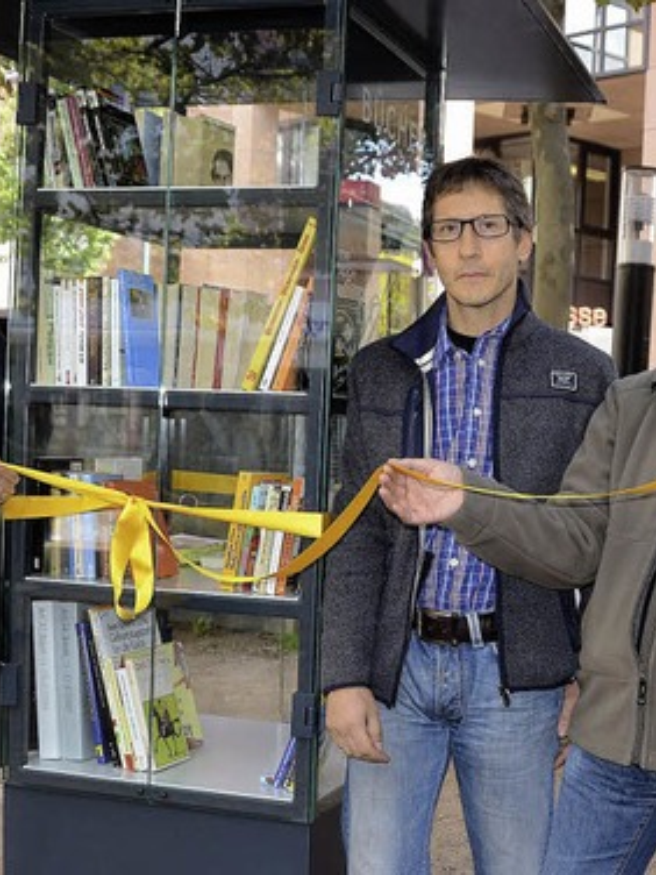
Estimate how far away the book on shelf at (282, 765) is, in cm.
355.9
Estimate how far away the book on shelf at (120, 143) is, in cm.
378.9
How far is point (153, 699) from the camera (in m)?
3.73
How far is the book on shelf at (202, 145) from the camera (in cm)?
371.1
